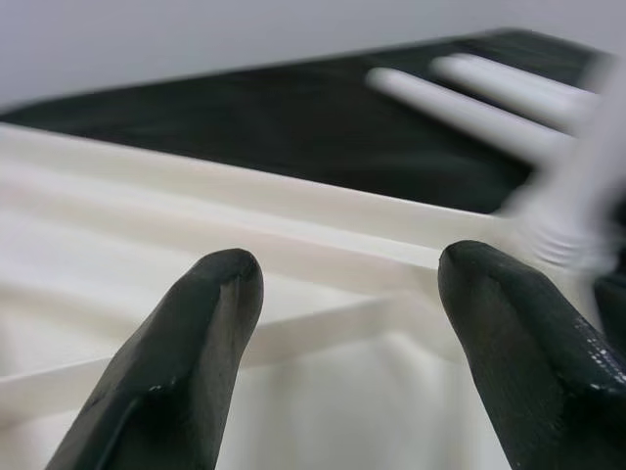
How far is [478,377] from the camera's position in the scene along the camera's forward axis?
0.080 metres

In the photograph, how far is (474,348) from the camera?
0.267 ft

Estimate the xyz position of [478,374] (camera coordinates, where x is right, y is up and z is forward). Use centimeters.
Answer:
(3.3, -2.9, 8.0)

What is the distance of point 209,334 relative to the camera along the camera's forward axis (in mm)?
63

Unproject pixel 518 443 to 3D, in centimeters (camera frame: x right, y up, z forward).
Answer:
(3.4, -3.6, 6.5)

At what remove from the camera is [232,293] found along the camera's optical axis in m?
0.075

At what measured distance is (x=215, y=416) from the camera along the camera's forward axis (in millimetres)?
68

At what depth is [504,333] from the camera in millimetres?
69

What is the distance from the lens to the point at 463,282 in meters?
0.087

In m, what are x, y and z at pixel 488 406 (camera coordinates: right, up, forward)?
(0.034, -0.034, 0.076)

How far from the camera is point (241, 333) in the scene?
0.084 metres

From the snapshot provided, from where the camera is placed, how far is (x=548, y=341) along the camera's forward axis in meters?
0.060
